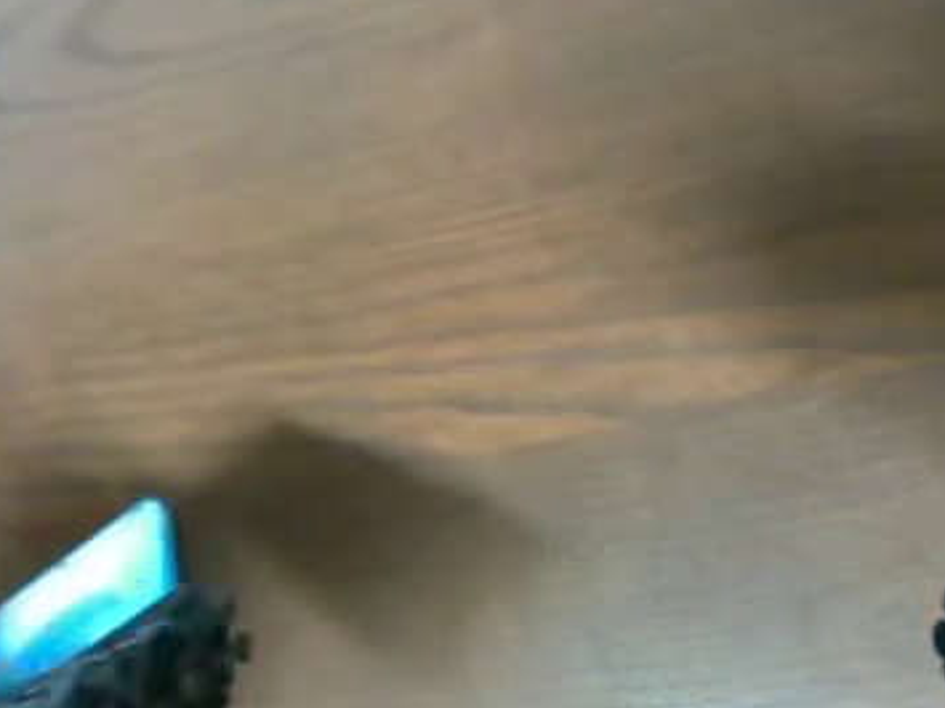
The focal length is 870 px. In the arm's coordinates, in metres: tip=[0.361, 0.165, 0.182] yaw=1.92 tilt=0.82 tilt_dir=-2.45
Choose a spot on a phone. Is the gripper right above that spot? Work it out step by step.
Phone: at (83, 589)
Spot straight below the gripper: (768, 640)
Offset right in the picture ≈ -0.191 m
Offset up in the picture ≈ 0.013 m
Picture right, in the arm's axes = (cos(yaw), sin(yaw)) = (cos(1.92), sin(1.92)) = (-0.342, 0.940)
Picture up, in the arm's axes = (-sin(yaw), cos(yaw)) = (-0.940, -0.342)
Move = offset right × picture right + offset up × picture up = -0.191 × (-0.342, 0.940) + 0.013 × (-0.940, -0.342) = (0.053, -0.184) m
New position = tip + move = (0.361, 0.165) + (0.053, -0.184) = (0.414, -0.019) m
Length of the move = √(0.053² + (-0.184)²) = 0.191 m
Lined up (within 0.02 m)? 0.191 ≥ 0.02, so no
